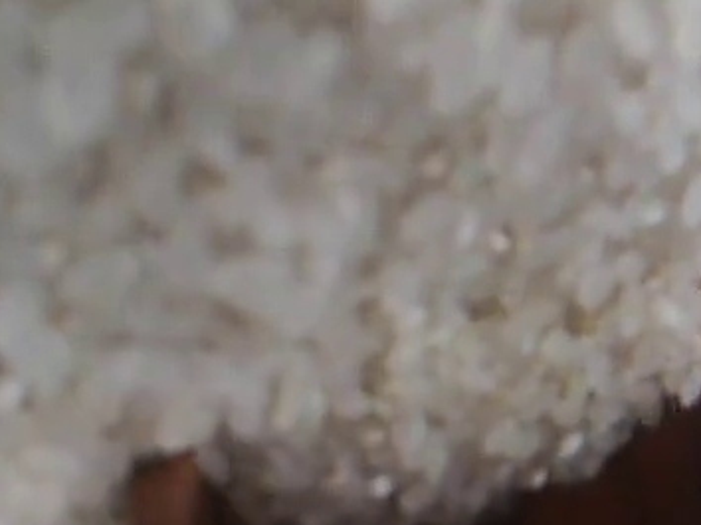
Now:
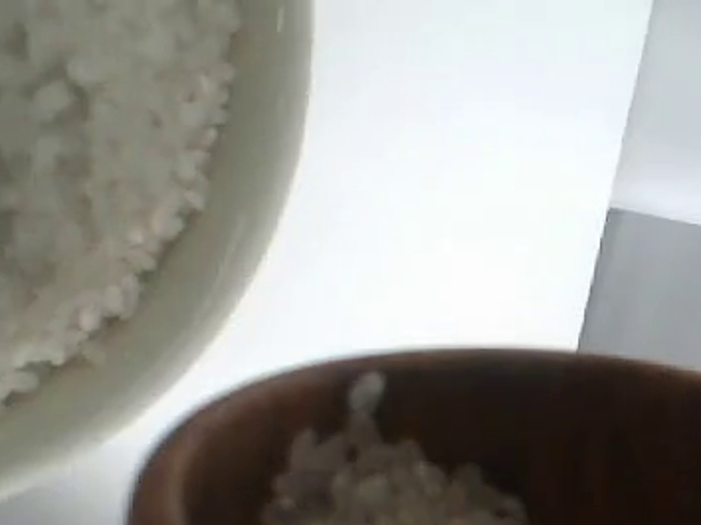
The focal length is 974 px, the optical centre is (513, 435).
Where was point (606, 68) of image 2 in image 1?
out of view
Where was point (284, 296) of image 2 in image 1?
out of view
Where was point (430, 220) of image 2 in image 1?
out of view
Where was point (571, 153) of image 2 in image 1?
out of view
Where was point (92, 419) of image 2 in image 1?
out of view
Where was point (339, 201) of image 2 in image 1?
out of view
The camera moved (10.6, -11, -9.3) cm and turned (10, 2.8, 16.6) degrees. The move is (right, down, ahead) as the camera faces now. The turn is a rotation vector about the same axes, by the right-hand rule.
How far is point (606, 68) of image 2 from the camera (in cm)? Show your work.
Match in image 1: out of view, so can't triangulate
Estimated depth: about 33.0 cm
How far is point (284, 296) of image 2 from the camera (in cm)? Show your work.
Match in image 1: out of view, so can't triangulate
Estimated depth: about 23.6 cm
